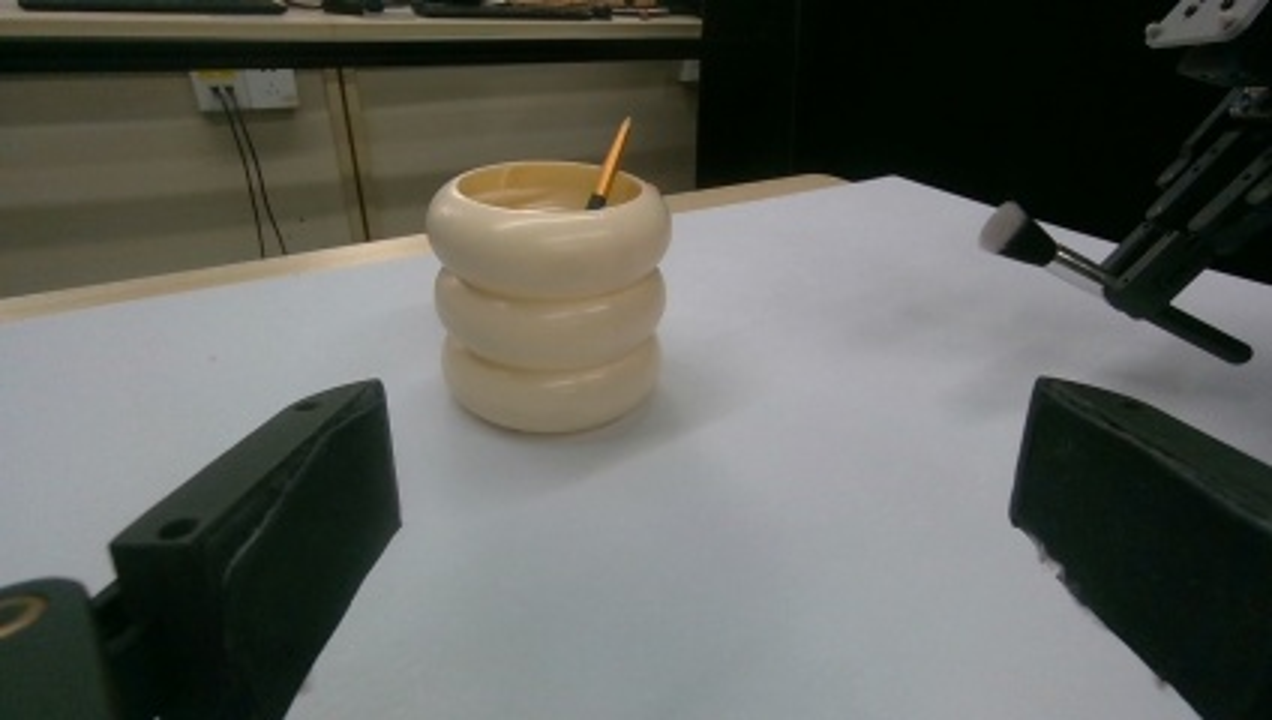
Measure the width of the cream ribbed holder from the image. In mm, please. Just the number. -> 96
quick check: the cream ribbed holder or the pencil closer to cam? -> cream ribbed holder
